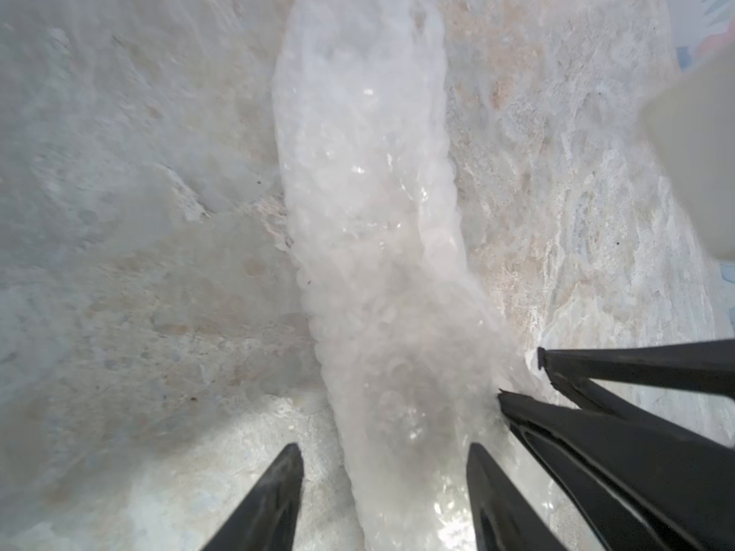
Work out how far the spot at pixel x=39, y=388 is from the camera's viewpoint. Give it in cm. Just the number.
11.3

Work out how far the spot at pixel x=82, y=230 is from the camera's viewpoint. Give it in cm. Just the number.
12.1

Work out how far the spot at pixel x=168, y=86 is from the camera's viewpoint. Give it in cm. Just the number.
13.6

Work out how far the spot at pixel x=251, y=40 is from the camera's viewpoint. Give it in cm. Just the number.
15.1

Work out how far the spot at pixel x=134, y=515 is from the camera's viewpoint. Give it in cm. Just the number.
11.9

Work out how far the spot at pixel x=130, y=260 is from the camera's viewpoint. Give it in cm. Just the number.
12.6

